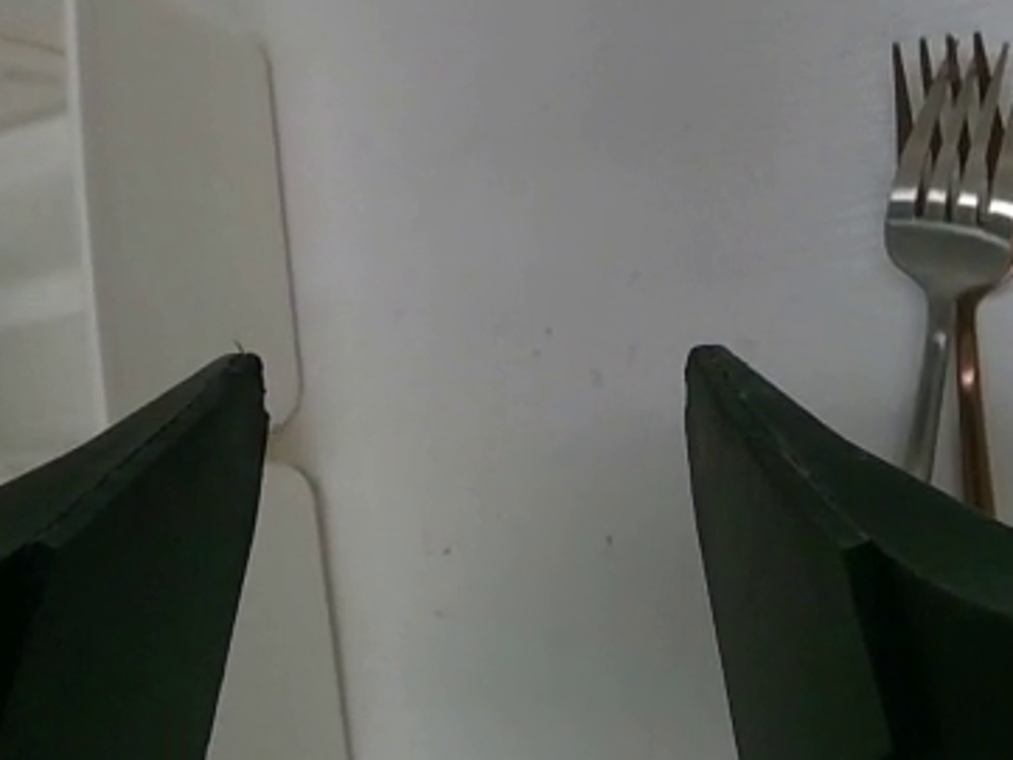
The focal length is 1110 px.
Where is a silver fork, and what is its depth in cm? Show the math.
Location: (952, 194)
Edge pixels: (890, 257), (1010, 267)
Span in pixels = sqrt((1010 - 890)^2 + (267 - 257)^2) = 120 px
True span ≈ 2.6 cm
Distance from the camera = focal length * true span / span in pixels = 1110 * 2.6 / 120 = 24.1 cm
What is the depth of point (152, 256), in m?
0.292
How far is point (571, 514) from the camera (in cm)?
30.4
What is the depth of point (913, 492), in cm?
9.3
